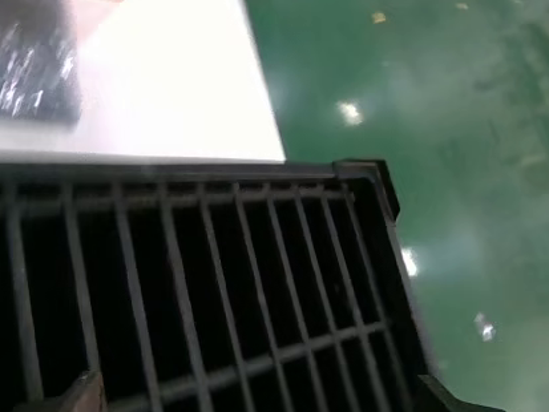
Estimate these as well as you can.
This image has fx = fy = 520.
Given the spot at pixel column 375, row 407 and the spot at pixel column 460, row 56, return the one farther from the camera. Format: JSON

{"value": "spot at pixel column 460, row 56"}

Given the spot at pixel column 368, row 331 and the spot at pixel column 0, row 59, return the one farther from the camera. Format: JSON

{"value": "spot at pixel column 368, row 331"}

Given the spot at pixel column 410, row 391 and the spot at pixel column 154, row 218, return the one farther from the camera. Format: JSON

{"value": "spot at pixel column 410, row 391"}

Find the distance between the spot at pixel column 60, row 101 and the camera. Use cm. Format: JSON

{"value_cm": 48}

Please determine how far apart the spot at pixel column 154, row 218 and the spot at pixel column 460, row 56 are. Use cm. Format: JSON

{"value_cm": 336}

How far is it from the spot at pixel column 60, row 101 over to the spot at pixel column 0, row 59? Use cm. Format: JSON

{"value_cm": 6}

If you measured straight from the spot at pixel column 375, row 407 to the spot at pixel column 410, row 391 with a ruler, what would you get? Use cm. Format: JSON

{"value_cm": 6}

